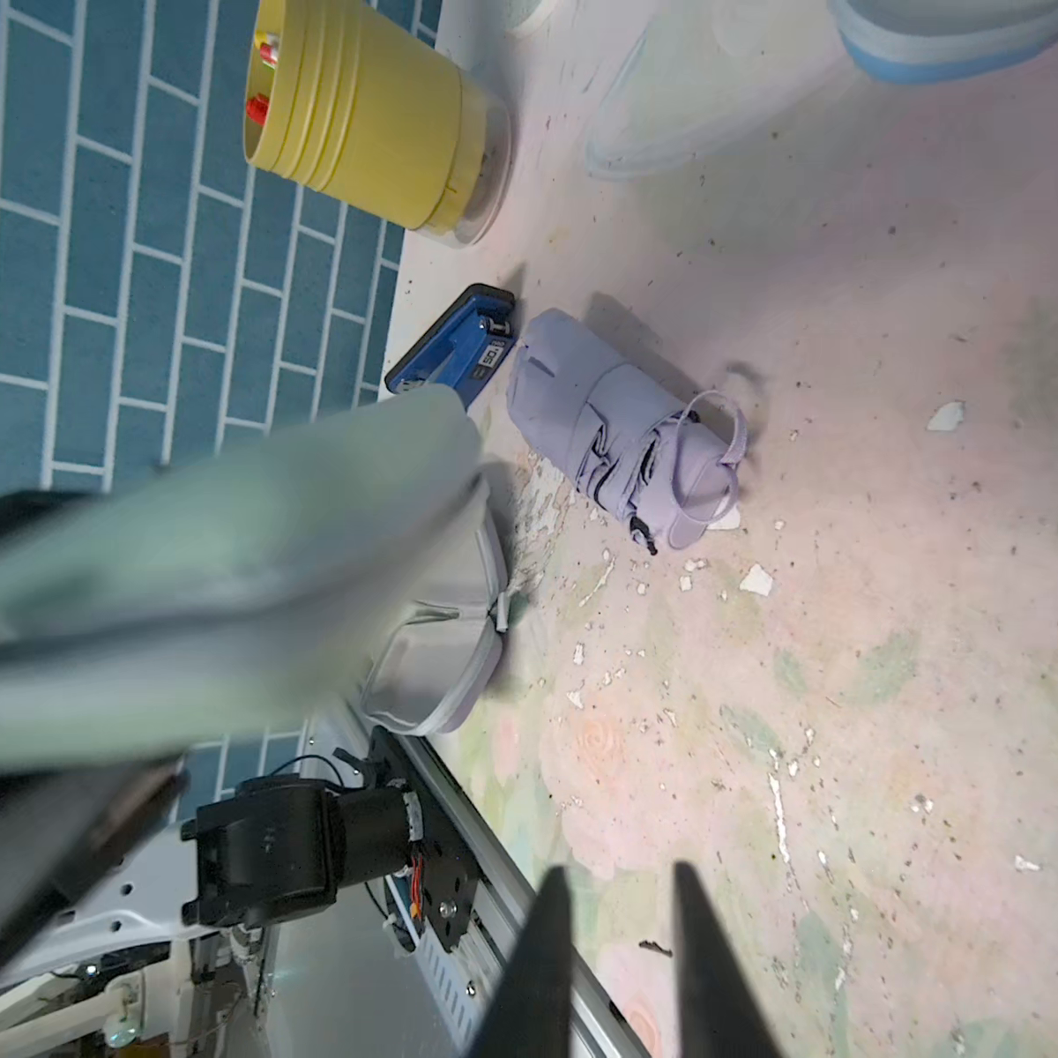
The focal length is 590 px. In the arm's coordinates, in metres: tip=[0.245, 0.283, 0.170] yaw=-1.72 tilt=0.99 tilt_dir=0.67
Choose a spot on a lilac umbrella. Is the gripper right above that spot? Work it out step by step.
Lilac umbrella: at (624, 430)
Spot straight below the gripper: (962, 762)
Gap right in the picture ≈ -0.125 m
Gap up in the picture ≈ 0.129 m
Picture right, in the arm's axes = (cos(yaw), sin(yaw)) = (cos(-1.72), sin(-1.72)) = (-0.149, -0.989)
Picture up, in the arm's axes = (-sin(yaw), cos(yaw)) = (0.989, -0.149)
Move = gap right * picture right + gap up * picture up = -0.125 * (-0.149, -0.989) + 0.129 * (0.989, -0.149) = (0.146, 0.104) m
New position = tip + move = (0.245, 0.283) + (0.146, 0.104) = (0.391, 0.387) m
Distance to move = sqrt(0.146^2 + 0.104^2) = 0.179 m
Lined up (within 0.02 m)? 0.179 >= 0.02, so no
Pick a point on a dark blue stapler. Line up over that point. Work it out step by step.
Dark blue stapler: at (454, 352)
Spot straight below the gripper: (962, 762)
Gap right in the picture ≈ -0.312 m
Gap up in the picture ≈ 0.231 m
Picture right, in the arm's axes = (cos(yaw), sin(yaw)) = (cos(-1.72), sin(-1.72)) = (-0.149, -0.989)
Picture up, in the arm's axes = (-sin(yaw), cos(yaw)) = (0.989, -0.149)
Move = gap right * picture right + gap up * picture up = -0.312 * (-0.149, -0.989) + 0.231 * (0.989, -0.149) = (0.275, 0.274) m
New position = tip + move = (0.245, 0.283) + (0.275, 0.274) = (0.520, 0.557) m
Distance to move = sqrt(0.275^2 + 0.274^2) = 0.388 m
Lined up before moving (within 0.02 m)? 0.388 >= 0.02, so no
